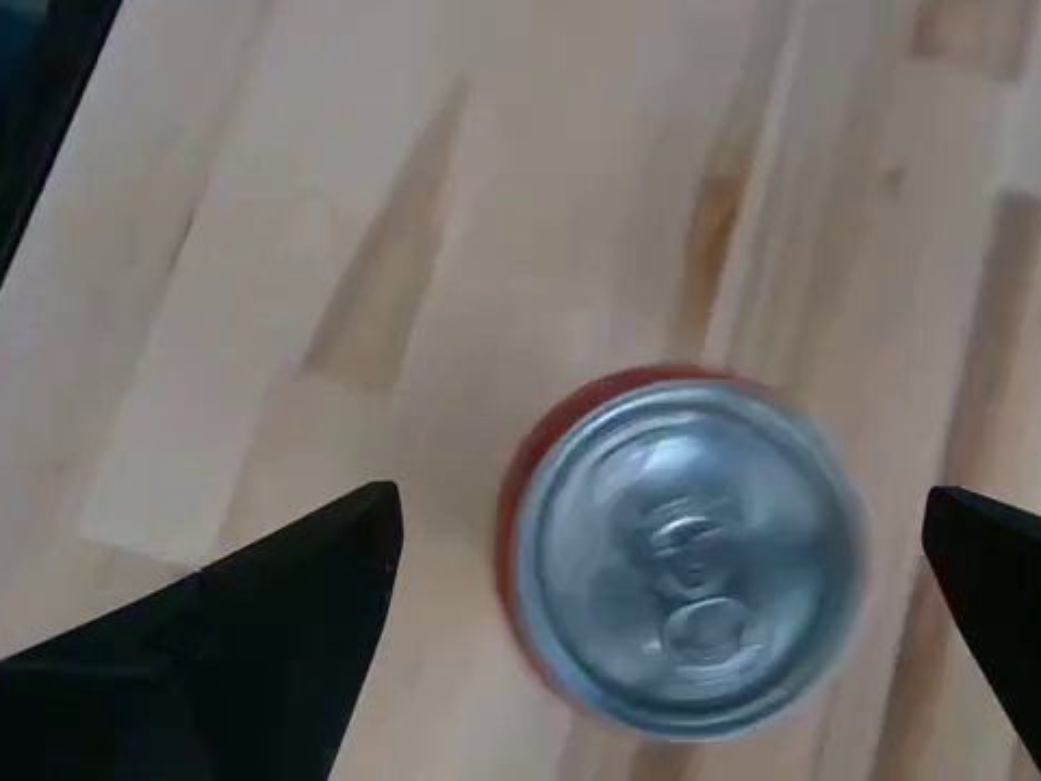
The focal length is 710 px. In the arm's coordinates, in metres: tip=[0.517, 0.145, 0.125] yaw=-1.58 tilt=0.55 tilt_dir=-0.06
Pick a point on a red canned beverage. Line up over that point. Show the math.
Red canned beverage: pixel (684, 552)
Spot straight below the gripper: (681, 511)
Offset right in the picture: about 0.000 m
Offset up in the picture: about -0.006 m
Picture right, in the arm's axes = (cos(yaw), sin(yaw)) = (cos(-1.58), sin(-1.58)) = (-0.009, -1.000)
Picture up, in the arm's axes = (-sin(yaw), cos(yaw)) = (1.000, -0.009)
Move = offset right * picture right + offset up * picture up = 0.000 * (-0.009, -1.000) + (-0.006) * (1.000, -0.009) = (-0.006, 0.000) m
New position = tip + move = (0.517, 0.145) + (-0.006, 0.000) = (0.511, 0.145) m
Length of the move = sqrt((-0.006)^2 + 0.000^2) = 0.006 m
Lined up before the move (within 0.02 m)? 0.006 < 0.02, so yes
